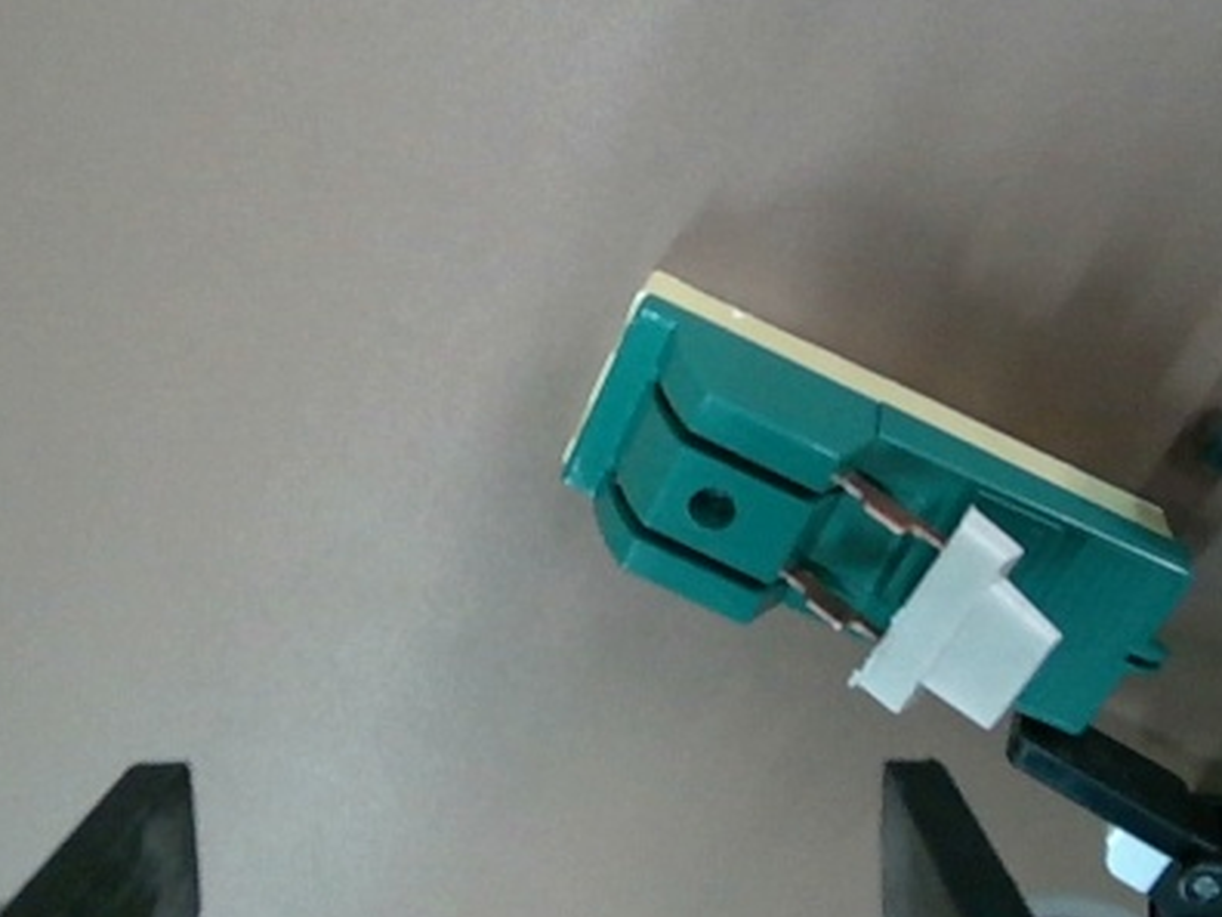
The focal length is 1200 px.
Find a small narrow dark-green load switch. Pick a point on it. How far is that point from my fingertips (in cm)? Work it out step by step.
Where the fingertips would meet: at (534, 800), depth: about 16.4 cm
Small narrow dark-green load switch: at (760, 470), depth: about 21.6 cm
Ahead = object depth - fingertip depth = 21.6 - 16.4 = 5.2 cm
Right of the fingertips: about 3.7 cm
Down from the fingertips: about -4.1 cm
Total distance = sqrt(ahead^2 + right^2 + down^2) = sqrt(5.2^2 + 3.7^2 + (-4.1)^2) = 7.6 cm
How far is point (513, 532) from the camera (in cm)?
27.9
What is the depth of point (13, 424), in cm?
29.6
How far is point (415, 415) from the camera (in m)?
0.273
